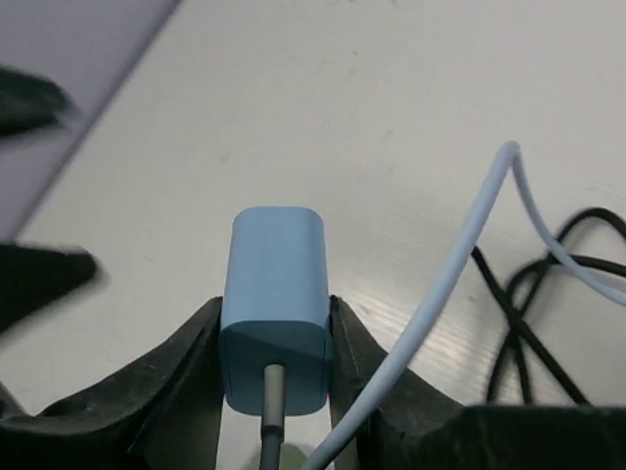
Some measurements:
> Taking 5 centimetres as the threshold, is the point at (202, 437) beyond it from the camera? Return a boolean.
True
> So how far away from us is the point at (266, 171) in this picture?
About 49.1 centimetres
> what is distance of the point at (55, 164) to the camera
About 62.4 centimetres
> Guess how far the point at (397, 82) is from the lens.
About 47.3 centimetres
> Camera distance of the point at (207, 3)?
About 64.6 centimetres
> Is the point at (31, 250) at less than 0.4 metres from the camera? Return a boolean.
True
